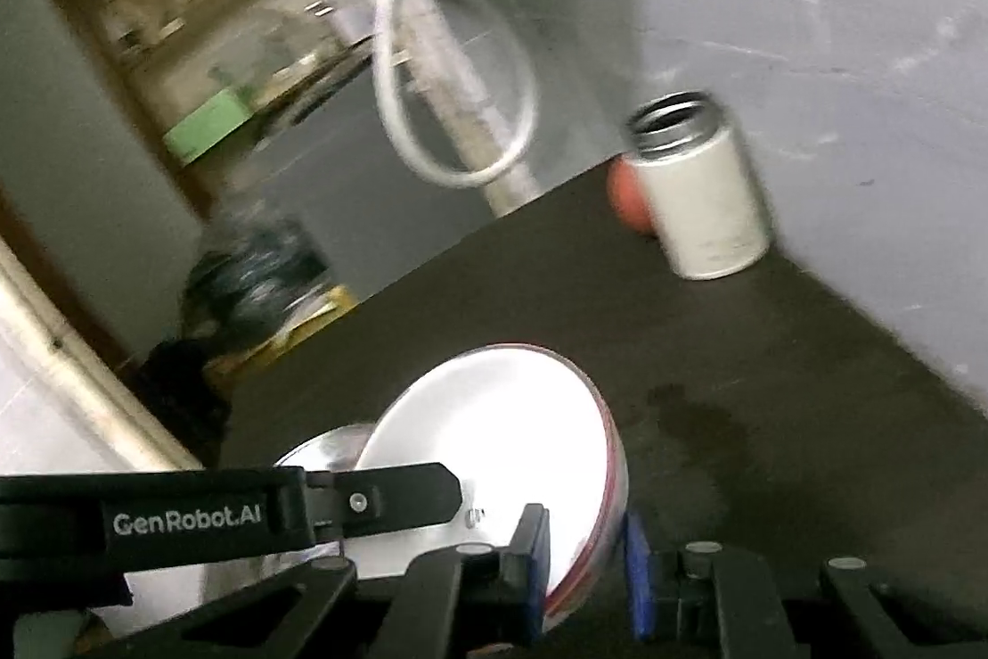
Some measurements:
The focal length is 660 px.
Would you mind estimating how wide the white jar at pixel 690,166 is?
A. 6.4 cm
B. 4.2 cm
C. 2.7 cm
A.
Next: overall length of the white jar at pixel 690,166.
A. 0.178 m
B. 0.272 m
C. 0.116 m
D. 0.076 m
C.
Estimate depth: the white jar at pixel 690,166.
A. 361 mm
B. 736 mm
A.
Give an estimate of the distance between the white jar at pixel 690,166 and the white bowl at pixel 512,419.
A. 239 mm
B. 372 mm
A.
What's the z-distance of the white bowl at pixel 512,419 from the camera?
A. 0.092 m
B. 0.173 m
B.
